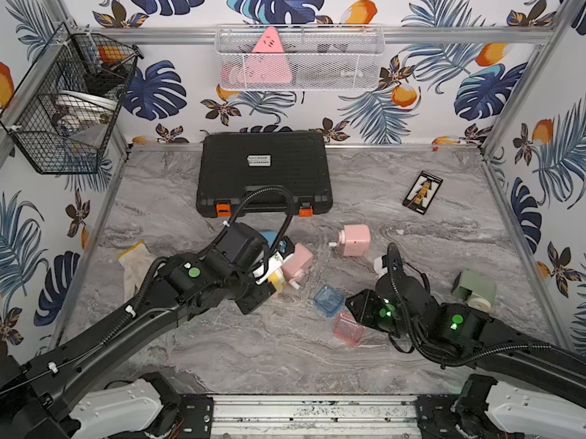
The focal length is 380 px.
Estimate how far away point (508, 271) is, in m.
0.971
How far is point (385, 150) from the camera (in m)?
1.265
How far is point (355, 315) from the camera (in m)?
0.746
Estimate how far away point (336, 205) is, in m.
1.099
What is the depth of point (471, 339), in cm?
55.0
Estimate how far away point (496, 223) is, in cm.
106.2
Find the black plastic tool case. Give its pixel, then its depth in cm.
(289, 169), 107.8 cm
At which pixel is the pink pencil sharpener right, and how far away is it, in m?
(355, 240), 0.938 m
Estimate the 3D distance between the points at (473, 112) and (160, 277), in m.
1.063
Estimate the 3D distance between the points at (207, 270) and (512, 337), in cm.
43.9
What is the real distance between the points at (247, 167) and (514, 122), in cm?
80.6
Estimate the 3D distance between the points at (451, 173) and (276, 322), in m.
0.707
